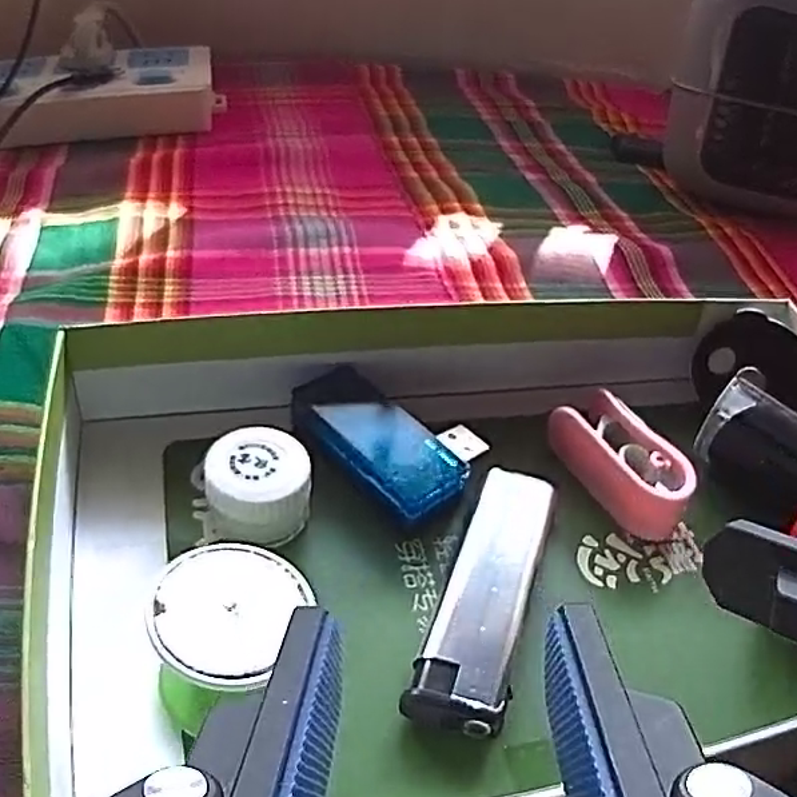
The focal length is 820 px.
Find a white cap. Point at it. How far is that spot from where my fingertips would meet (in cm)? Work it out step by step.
Where the fingertips would meet: pixel (433, 631), depth ~ 13.1 cm
White cap: pixel (255, 470), depth ~ 20.2 cm
Ahead = object depth - fingertip depth = 20.2 - 13.1 = 7.1 cm
Right of the fingertips ~ -4.5 cm
Down from the fingertips ~ -2.1 cm
Straight-line distance = sqrt(ahead**2 + right**2 + down**2) = sqrt(7.1**2 + (-4.5)**2 + (-2.1)**2) = 8.7 cm
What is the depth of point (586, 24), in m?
0.519
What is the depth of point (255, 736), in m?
0.088
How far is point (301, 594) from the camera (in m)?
0.162
